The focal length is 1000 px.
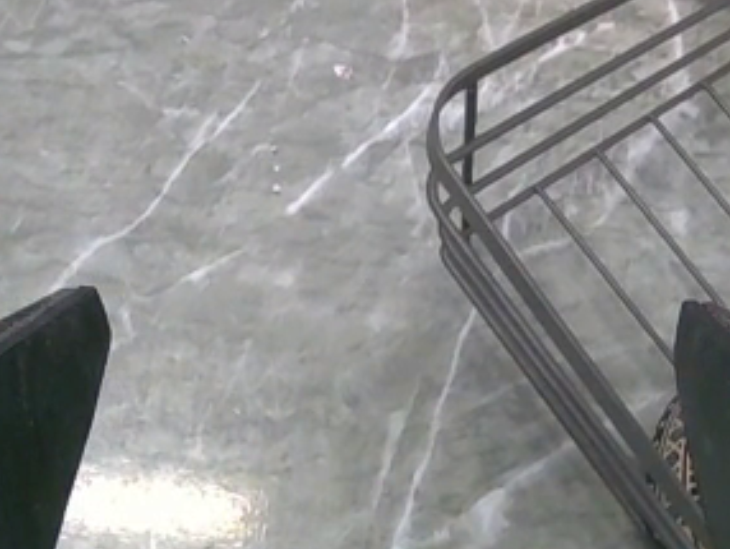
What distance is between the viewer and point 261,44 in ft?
1.325

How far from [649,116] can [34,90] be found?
24.8cm

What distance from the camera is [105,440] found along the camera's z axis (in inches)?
13.56

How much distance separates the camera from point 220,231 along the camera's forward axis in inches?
14.74

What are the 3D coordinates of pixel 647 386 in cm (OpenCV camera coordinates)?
(10.6, 4.2, 37.3)

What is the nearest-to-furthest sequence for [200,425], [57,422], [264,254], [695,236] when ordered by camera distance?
[57,422]
[200,425]
[264,254]
[695,236]

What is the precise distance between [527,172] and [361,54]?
84mm

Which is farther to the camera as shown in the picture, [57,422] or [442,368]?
[442,368]

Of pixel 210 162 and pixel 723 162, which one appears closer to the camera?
pixel 210 162

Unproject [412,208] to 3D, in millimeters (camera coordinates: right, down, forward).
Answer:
(19, -26, 387)

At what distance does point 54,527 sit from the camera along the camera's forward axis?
0.137 metres

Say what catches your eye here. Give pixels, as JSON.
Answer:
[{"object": "black wire dish rack", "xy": [639, 93]}]

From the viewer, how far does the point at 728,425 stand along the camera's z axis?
0.405 feet

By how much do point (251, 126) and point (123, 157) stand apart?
49 mm

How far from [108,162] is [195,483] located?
12.4cm

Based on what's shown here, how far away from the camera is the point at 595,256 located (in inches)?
15.30

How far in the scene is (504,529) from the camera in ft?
1.145

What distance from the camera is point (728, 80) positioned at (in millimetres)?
426
